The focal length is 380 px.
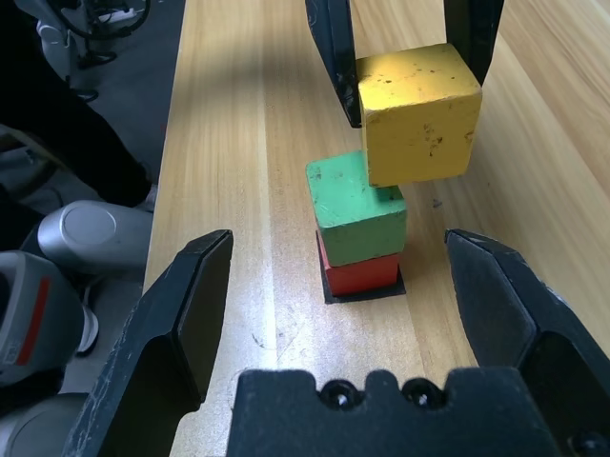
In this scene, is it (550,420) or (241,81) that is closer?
(550,420)

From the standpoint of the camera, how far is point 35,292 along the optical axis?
377 millimetres

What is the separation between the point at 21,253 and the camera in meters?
0.394

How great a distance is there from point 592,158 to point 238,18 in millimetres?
369

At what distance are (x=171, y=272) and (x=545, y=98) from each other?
30.8cm

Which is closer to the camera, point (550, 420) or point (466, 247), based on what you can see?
point (550, 420)

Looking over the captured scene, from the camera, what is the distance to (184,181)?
0.296 meters

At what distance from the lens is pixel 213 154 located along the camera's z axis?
1.010 ft

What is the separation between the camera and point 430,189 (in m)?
0.255

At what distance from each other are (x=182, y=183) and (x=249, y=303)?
0.121 m

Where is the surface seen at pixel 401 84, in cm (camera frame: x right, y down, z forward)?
(3.7, -5.3, 13.6)

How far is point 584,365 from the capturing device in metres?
0.068

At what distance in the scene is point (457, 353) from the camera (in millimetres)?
196

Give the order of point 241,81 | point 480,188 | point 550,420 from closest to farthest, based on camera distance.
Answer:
point 550,420 < point 480,188 < point 241,81

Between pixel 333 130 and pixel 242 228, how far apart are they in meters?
0.110

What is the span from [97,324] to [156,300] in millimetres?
1099

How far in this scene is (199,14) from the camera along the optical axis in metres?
0.439

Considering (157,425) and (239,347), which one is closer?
(157,425)

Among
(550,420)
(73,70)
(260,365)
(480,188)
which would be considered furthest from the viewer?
(73,70)

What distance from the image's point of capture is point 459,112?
13.2 cm

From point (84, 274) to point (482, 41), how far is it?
47.8cm

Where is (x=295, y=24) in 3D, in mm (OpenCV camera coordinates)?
(-5, -218, 396)

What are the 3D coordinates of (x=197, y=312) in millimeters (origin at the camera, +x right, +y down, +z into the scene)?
(-25, 21, 92)
